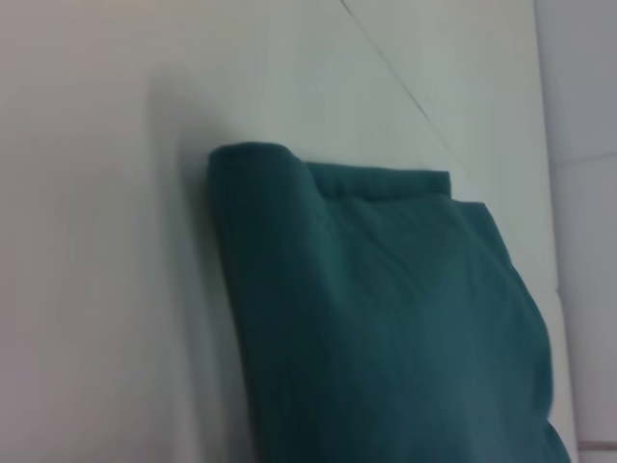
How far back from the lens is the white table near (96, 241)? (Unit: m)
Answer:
0.17 m
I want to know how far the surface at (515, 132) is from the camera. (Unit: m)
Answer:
0.70 m
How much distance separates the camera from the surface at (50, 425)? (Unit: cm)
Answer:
15 cm
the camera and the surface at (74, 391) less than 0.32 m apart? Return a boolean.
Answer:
True
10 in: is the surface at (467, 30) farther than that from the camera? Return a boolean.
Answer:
True
